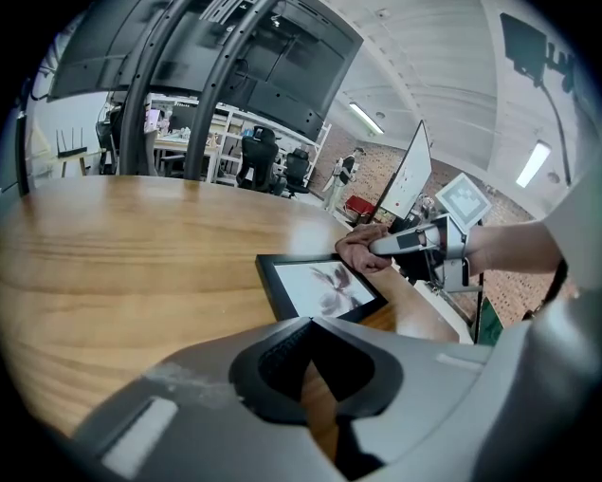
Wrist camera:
| point (379,313) observed depth | 16.6 cm |
| point (314,132) observed depth | 54.8 cm |
| point (362,205) observed depth | 326.8 cm |
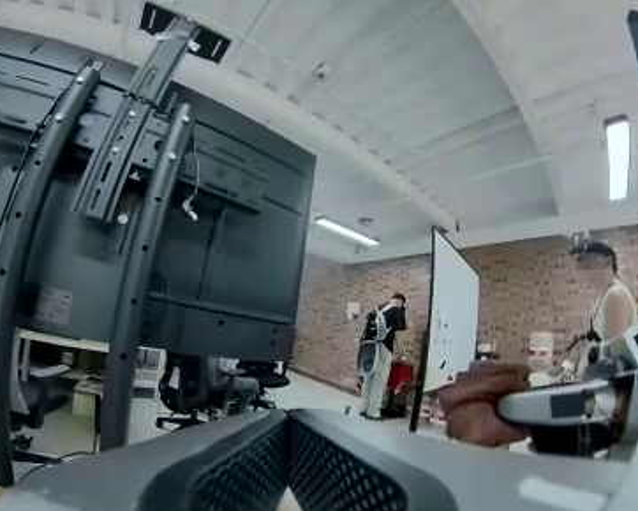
| point (265,43) observed depth | 159.4 cm |
| point (448,444) observed depth | 6.5 cm |
| point (113,180) observed depth | 39.3 cm |
